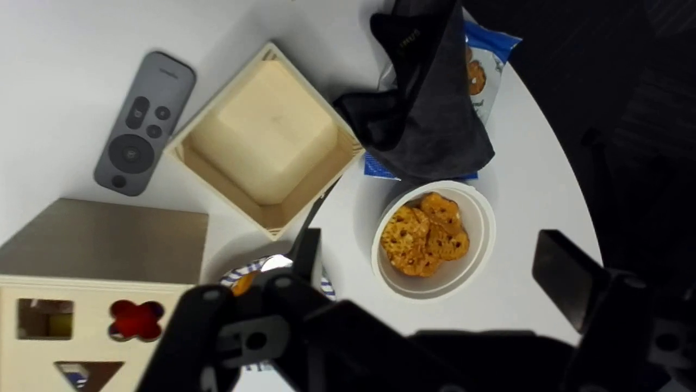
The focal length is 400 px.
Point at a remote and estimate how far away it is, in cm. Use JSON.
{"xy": [165, 78], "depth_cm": 37.3}
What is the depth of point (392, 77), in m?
0.431
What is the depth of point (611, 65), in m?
1.345
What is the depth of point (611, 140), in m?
1.459
